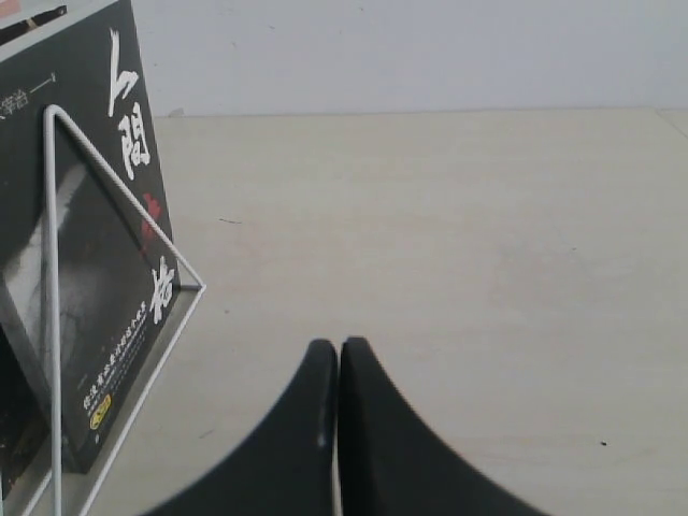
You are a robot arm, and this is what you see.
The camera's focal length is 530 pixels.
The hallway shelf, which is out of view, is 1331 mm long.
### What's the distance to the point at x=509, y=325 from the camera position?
From where the picture was taken, the point at x=509, y=325 is about 0.363 m away.

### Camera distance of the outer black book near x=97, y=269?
The outer black book near x=97, y=269 has a depth from the camera of 0.278 m.

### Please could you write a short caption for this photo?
A black book with white and red characters rests by a wire frame on a pale tabletop, with dark gripper fingers in the foreground.

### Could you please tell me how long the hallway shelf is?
1331 mm

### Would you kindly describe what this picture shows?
At the left of a light, wood-like surface, a dark-covered book leans by a thin wire frame, while two dark pointed gripper fingers reach in from the bottom and a plain pale wall stands behind.

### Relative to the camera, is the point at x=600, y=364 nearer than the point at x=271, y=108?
Yes

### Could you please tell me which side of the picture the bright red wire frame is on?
The wire frame is on the left side, but it is white rather than bright red.

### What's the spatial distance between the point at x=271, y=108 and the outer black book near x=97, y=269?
The Euclidean distance from the point at x=271, y=108 to the outer black book near x=97, y=269 measures 0.439 m.

